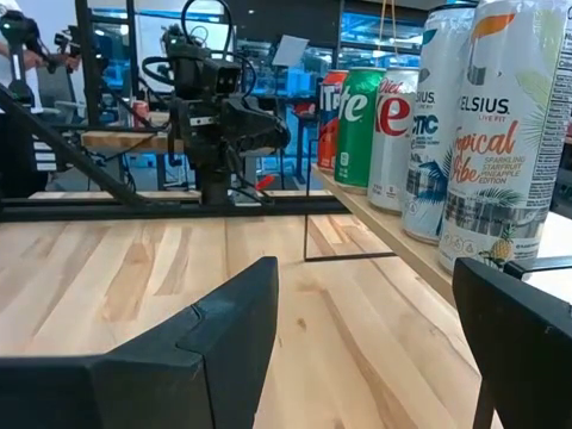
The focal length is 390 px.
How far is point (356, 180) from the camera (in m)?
0.410
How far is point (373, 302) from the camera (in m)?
0.442
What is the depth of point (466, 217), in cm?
22.5
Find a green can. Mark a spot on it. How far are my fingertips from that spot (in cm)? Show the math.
Where the fingertips would meet: at (377, 277), depth ≈ 10.9 cm
Green can: at (364, 78), depth ≈ 38.9 cm
Ahead = object depth − fingertip depth = 38.9 − 10.9 = 28.0 cm
Right of the fingertips ≈ 1.4 cm
Down from the fingertips ≈ -15.3 cm
Total distance = √(ahead² + right² + down²) = √(28.0² + 1.4² + (-15.3)²) = 31.9 cm
